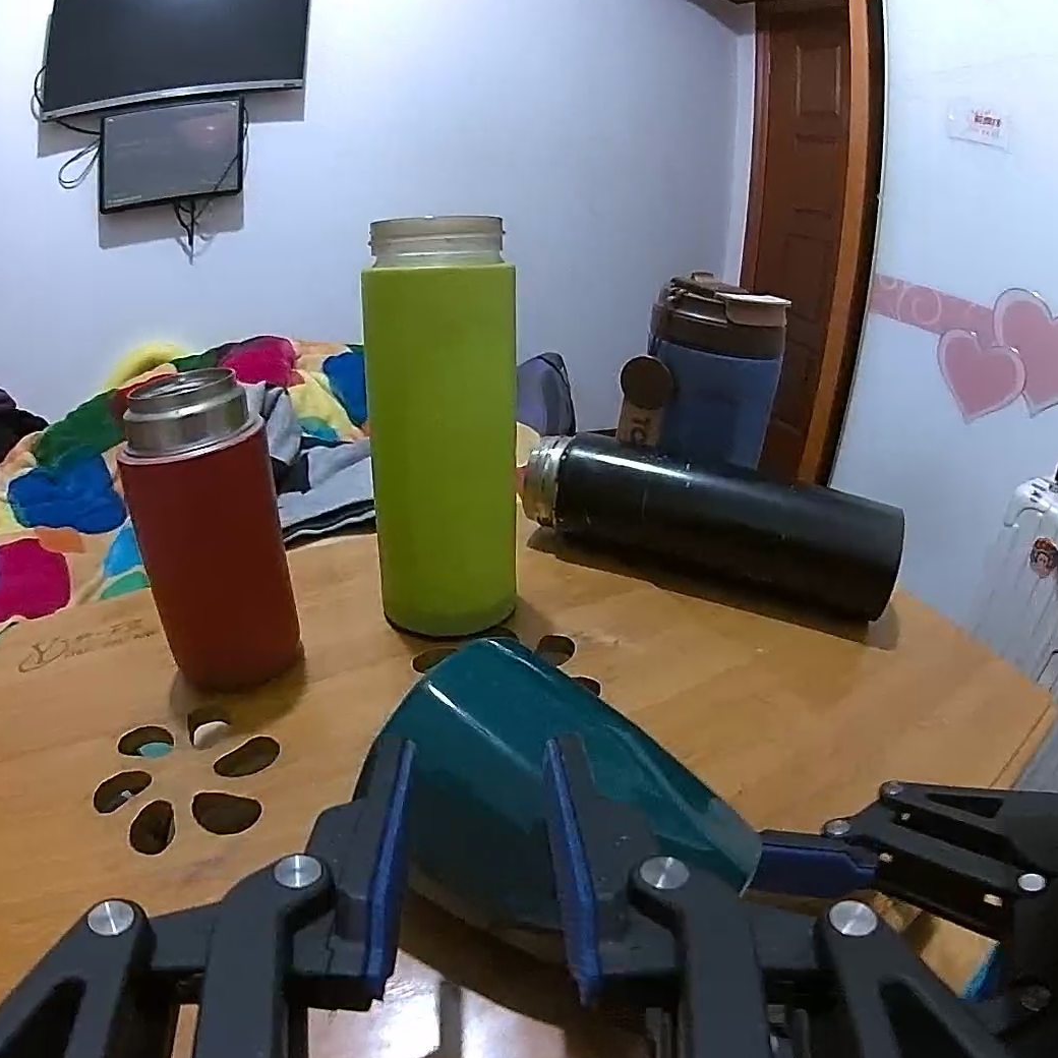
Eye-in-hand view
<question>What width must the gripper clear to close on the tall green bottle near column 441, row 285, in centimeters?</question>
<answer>Approximately 5.9 centimeters</answer>
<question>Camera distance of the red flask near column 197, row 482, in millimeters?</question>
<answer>Approximately 204 millimeters</answer>
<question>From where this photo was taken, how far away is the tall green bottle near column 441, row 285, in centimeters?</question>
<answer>Approximately 20.8 centimeters</answer>
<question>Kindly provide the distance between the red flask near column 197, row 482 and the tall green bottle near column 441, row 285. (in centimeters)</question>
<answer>Approximately 11.3 centimeters</answer>
